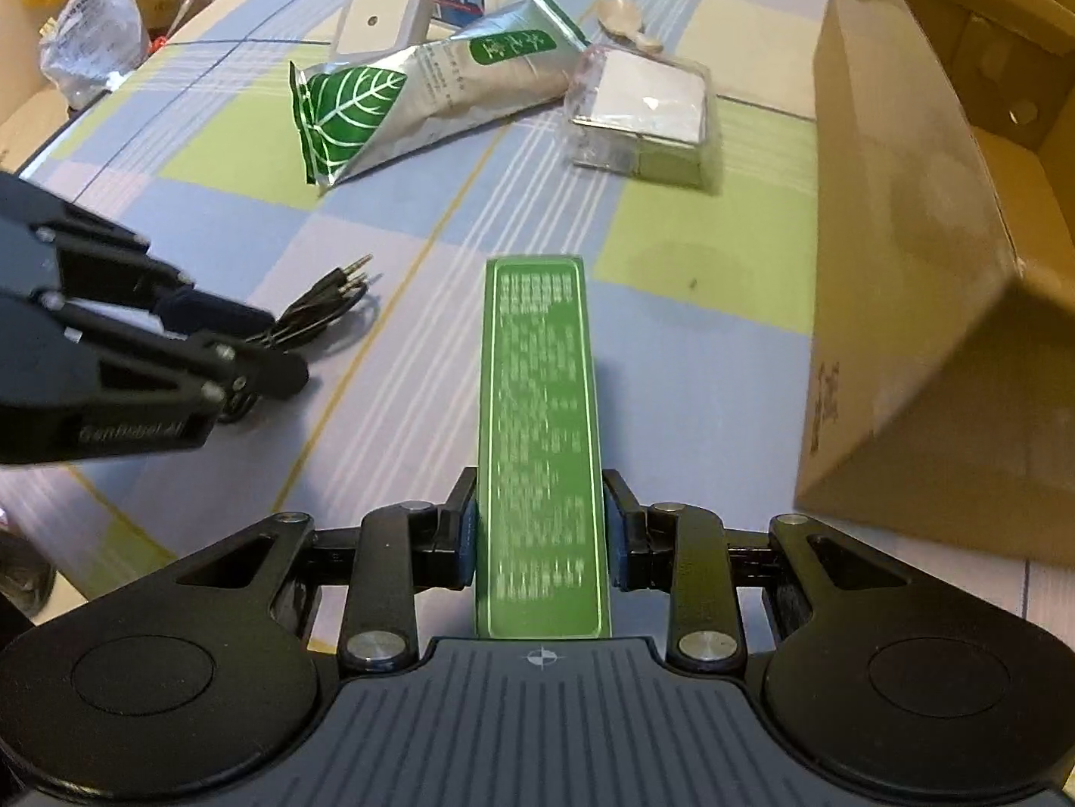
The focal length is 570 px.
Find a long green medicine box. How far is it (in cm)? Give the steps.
Location: (539, 391)
Endpoints: (478, 447), (599, 447)
Apparent size = 599 - 478 = 121 px
Real size ~ 2.5 cm
Distance = focal length * real size / apparent size = 570 * 2.5 / 121 = 11.8 cm
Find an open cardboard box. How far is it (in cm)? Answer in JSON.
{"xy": [921, 278], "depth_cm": 11.7}
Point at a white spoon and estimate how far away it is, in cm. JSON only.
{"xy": [622, 20], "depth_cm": 35.6}
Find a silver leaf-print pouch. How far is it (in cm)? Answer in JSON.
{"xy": [407, 104], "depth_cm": 27.5}
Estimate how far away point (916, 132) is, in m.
0.129
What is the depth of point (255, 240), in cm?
26.1
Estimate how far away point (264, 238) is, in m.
0.262
